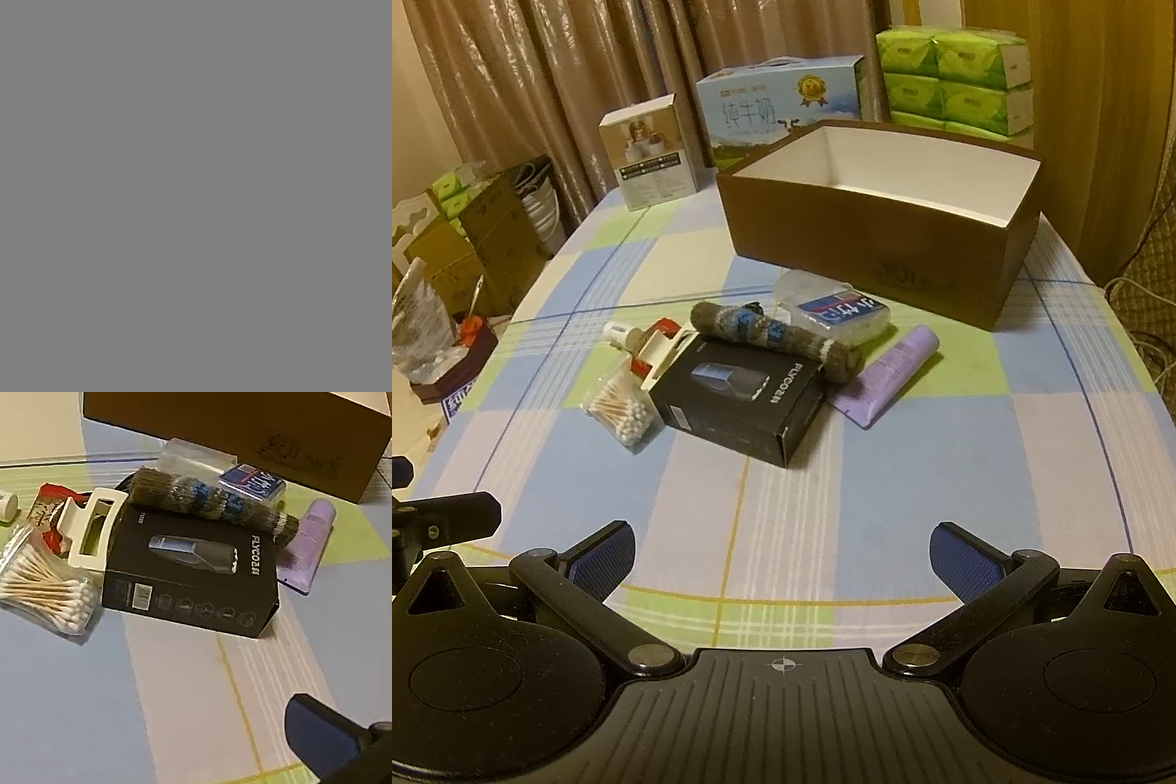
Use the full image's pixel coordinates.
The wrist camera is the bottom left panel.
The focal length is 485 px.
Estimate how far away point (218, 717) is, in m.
0.324
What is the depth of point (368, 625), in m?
0.389
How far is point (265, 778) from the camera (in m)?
0.295
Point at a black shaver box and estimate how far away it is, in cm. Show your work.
Position in the image: (192, 573)
Endpoints: (108, 554), (278, 589)
Size in the image = √((278 - 108)² + (589 - 554)²) = 174 px
Actual size ≈ 12.9 cm
Distance from the camera = focal length · actual size / size in the image = 485 · 12.9 / 174 = 36.0 cm
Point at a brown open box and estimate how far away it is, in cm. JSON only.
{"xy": [237, 395], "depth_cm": 46.5}
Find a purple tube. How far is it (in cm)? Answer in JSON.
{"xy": [302, 547], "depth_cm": 42.1}
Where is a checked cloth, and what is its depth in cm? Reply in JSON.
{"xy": [25, 687], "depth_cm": 32.7}
